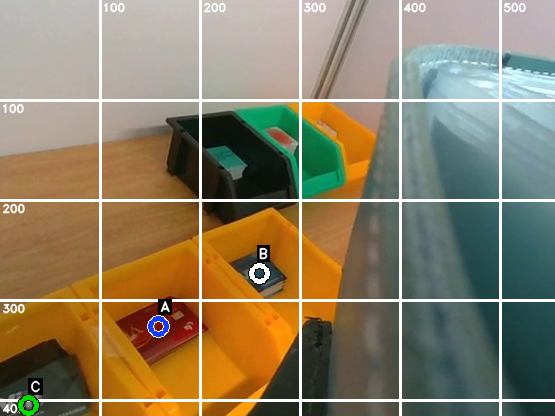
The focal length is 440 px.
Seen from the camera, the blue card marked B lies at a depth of 0.526 metres.
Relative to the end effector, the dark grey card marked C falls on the left.
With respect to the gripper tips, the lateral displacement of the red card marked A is 0.178 metres left.
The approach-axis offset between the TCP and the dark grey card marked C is 0.143 metres.
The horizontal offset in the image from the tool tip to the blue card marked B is 0.097 metres left.
